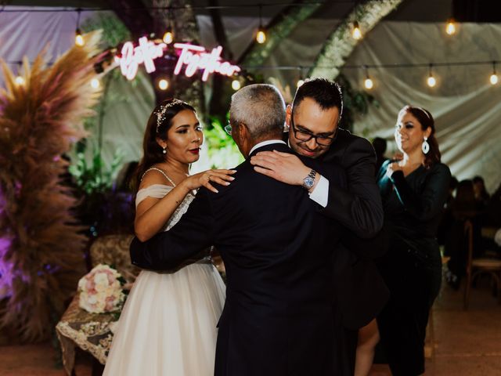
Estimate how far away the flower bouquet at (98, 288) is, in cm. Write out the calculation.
Edges: (101, 263), (101, 313)
True size ≈ 30.7 cm
Size in pixels = 313 - 263 = 50 px
Focal length ≈ 730 px
Depth = focal length * true size / size in pixels = 730 * 30.7 / 50 = 448.2 cm
